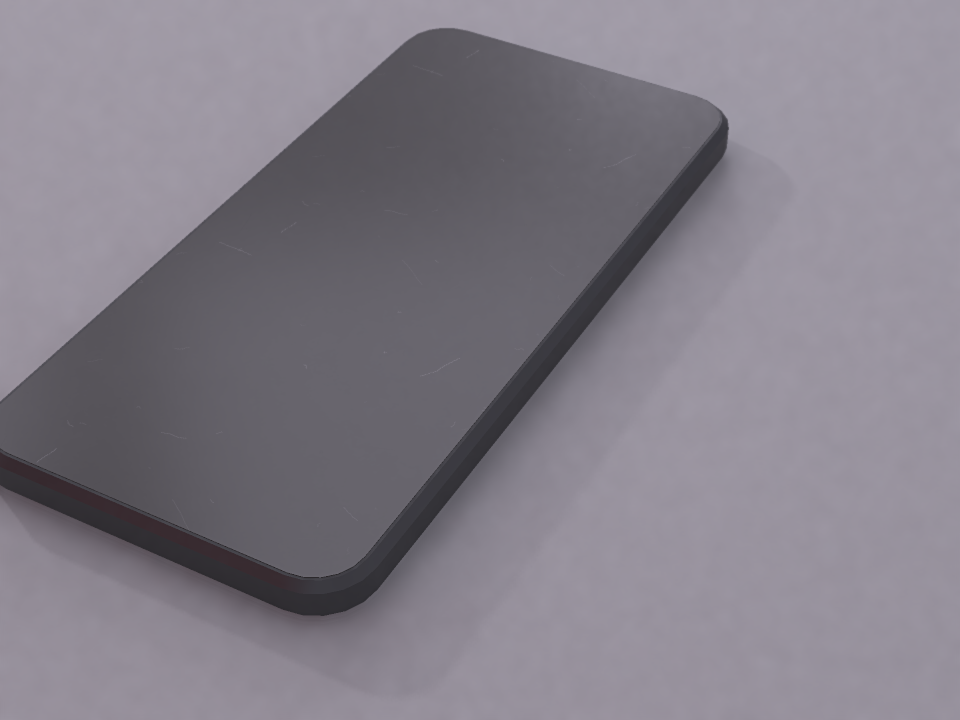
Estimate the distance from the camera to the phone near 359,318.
33.1 cm.

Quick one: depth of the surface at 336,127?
37.9 cm.

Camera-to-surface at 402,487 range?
29.8 cm.

